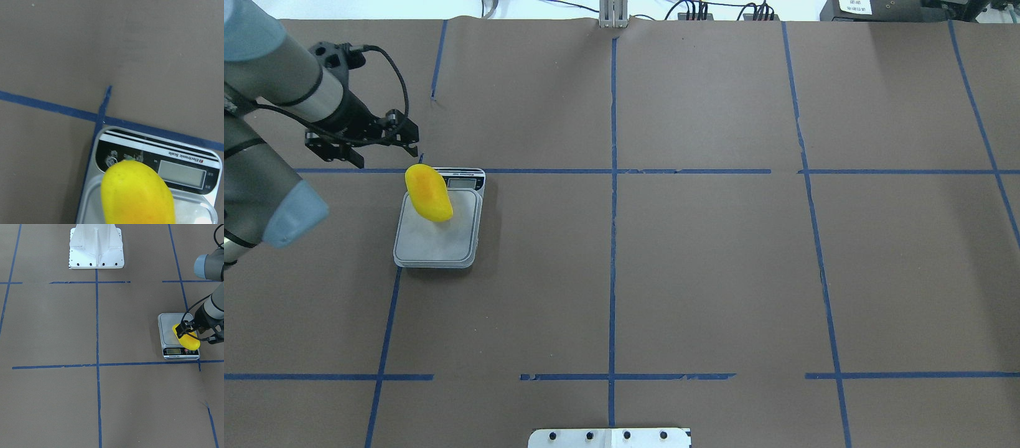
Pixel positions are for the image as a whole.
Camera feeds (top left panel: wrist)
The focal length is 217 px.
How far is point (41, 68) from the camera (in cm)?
24.6
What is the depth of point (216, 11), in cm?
25.9
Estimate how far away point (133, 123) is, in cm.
25.3
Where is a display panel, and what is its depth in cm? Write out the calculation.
Position in the image: (180, 174)
Endpoints: (159, 169), (204, 180)
Span in the image = sqrt((204 - 159)^2 + (180 - 169)^2) = 46 px
Real span ≈ 5.1 cm
Depth = focal length * real span / span in the image = 217 * 5.1 / 46 = 24.1 cm
